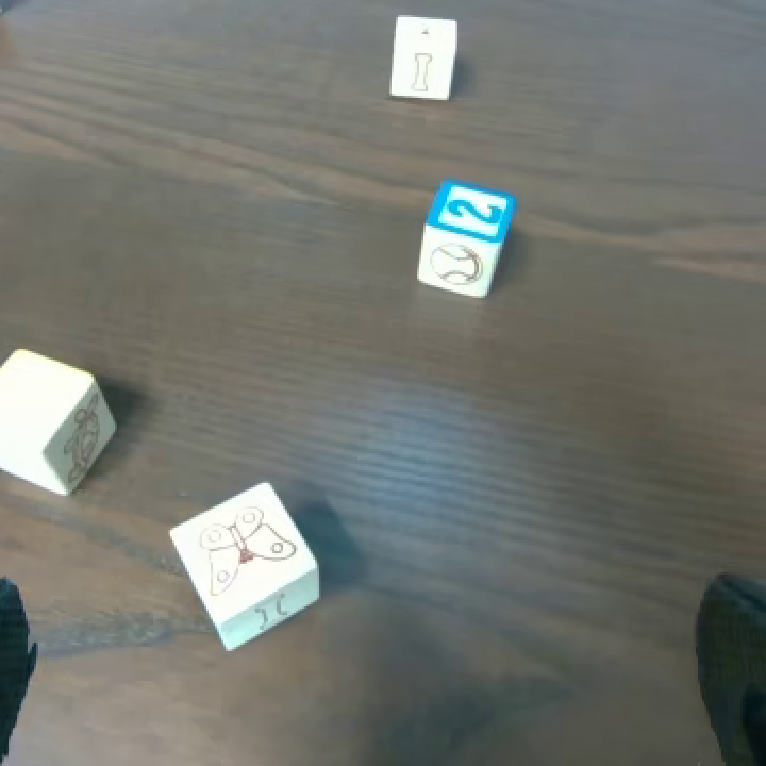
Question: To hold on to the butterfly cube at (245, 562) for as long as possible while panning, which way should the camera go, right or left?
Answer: left

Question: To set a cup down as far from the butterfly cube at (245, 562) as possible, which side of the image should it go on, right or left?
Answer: right

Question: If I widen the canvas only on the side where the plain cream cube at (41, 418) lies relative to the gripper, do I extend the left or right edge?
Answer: left

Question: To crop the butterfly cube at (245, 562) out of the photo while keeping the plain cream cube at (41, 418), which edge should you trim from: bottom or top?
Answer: bottom

